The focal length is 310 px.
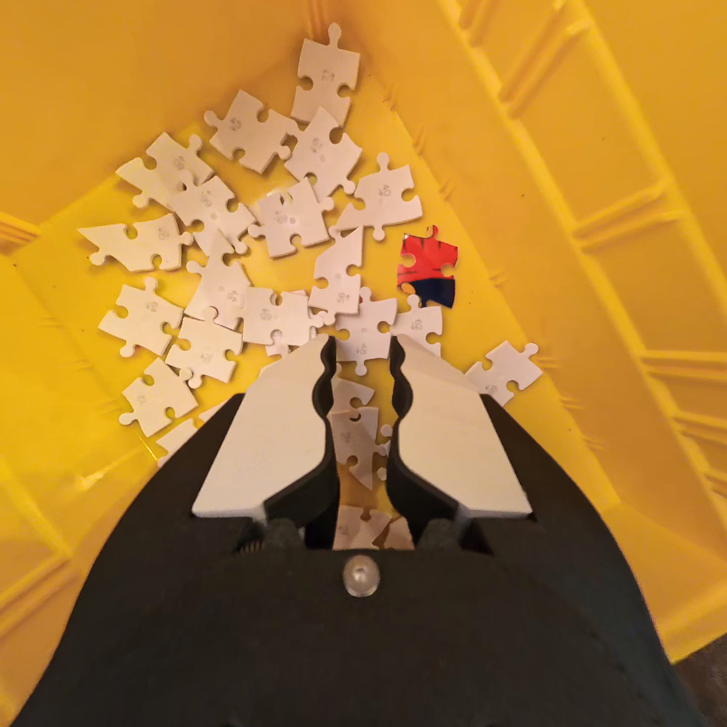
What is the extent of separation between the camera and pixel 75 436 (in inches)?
4.83

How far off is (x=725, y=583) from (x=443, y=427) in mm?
133

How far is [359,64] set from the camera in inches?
5.37

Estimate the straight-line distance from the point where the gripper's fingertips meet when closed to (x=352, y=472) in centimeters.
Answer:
6.4

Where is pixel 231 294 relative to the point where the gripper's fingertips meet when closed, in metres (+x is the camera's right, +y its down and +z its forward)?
(-0.061, -0.022, -0.002)

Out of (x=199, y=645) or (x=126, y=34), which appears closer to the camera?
(x=199, y=645)

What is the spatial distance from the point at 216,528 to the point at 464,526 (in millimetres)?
49

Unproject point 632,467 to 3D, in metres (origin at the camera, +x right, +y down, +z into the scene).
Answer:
(0.118, 0.046, 0.133)

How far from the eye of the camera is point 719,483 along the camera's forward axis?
0.101m

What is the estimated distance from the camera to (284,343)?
144mm

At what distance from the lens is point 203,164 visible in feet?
0.445

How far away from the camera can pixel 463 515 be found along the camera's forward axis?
62mm

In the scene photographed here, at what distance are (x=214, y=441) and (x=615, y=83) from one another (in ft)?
0.412

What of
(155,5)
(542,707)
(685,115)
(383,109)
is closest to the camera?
(542,707)

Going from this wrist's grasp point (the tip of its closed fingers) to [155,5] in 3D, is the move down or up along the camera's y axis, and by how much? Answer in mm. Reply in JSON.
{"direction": "up", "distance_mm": 104}

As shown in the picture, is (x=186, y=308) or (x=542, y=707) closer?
(x=542, y=707)

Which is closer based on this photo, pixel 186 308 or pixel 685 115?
pixel 685 115

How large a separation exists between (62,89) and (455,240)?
0.507 feet

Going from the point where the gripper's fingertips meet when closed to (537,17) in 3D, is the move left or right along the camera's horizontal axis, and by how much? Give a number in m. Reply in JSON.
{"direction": "right", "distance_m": 0.042}

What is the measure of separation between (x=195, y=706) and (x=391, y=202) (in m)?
0.158

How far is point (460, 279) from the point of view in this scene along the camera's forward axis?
146mm

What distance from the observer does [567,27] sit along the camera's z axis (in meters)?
0.070

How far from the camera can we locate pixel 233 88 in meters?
0.134

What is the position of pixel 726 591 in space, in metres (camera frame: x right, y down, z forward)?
(0.132, 0.083, 0.111)

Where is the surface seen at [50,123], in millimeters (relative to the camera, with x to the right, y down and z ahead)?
(-112, -86, 109)

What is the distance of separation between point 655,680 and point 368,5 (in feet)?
0.656

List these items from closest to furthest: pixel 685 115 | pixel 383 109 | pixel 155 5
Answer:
1. pixel 685 115
2. pixel 155 5
3. pixel 383 109
